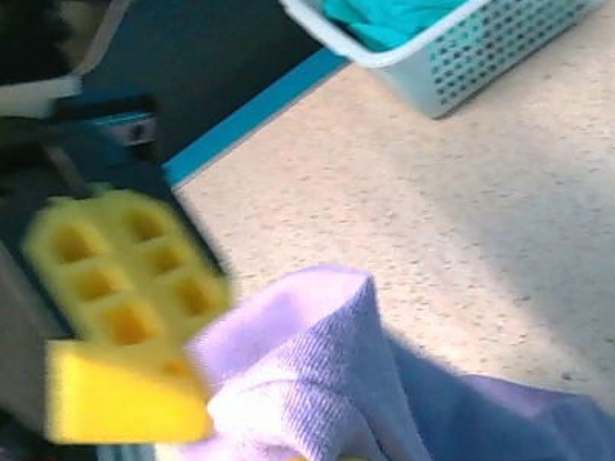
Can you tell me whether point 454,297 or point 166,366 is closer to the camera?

point 166,366

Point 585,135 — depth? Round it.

About 47 cm from the camera.

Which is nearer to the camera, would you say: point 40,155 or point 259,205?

Point 40,155 is in front.

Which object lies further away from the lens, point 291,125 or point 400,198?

Point 291,125 is more distant.

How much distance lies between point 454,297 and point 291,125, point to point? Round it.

The distance is about 32 cm.

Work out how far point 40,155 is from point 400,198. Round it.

39 cm or so.

